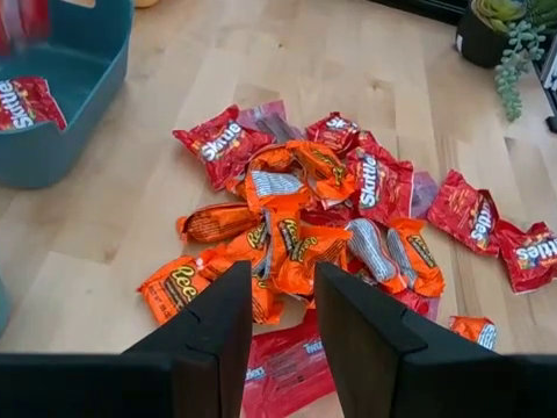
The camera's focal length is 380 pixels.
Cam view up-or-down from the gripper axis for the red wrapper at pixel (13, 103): Up
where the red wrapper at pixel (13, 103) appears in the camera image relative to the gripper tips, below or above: Above
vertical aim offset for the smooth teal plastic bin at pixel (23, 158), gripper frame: Up by 0.1 in
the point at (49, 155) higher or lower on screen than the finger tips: Higher
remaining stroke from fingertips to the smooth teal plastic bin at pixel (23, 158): 6.4 in
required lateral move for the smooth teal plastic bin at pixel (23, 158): Left
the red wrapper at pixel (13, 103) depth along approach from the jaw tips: 9.7 in
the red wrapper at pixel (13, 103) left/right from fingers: Left by 8.9 in
